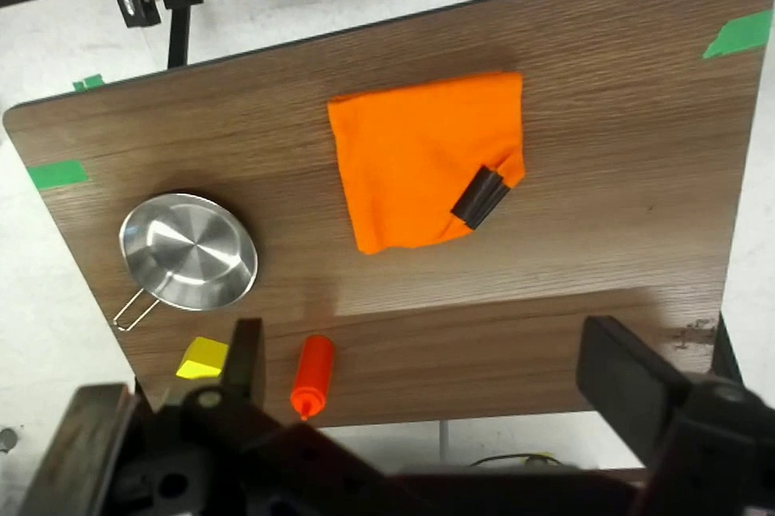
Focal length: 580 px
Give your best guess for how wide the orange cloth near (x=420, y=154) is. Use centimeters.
15.7
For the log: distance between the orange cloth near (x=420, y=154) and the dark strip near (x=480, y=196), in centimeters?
6.3
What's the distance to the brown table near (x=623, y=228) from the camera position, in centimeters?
53.4
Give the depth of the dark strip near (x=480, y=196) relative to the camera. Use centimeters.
50.6
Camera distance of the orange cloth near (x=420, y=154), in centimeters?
50.5
